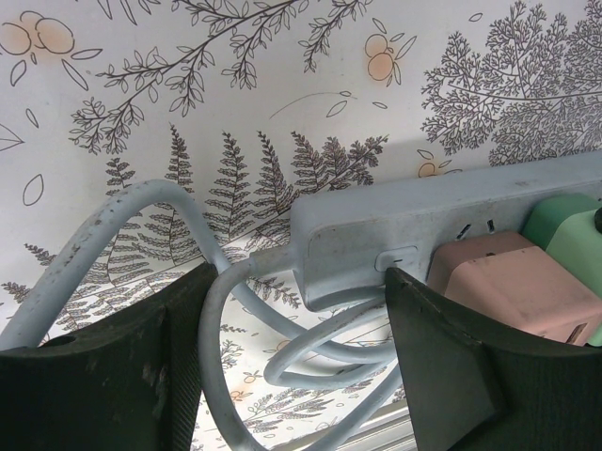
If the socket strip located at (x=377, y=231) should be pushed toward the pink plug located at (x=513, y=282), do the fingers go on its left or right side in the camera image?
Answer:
Left.
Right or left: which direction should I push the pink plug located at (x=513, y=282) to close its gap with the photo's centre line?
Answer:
Left.
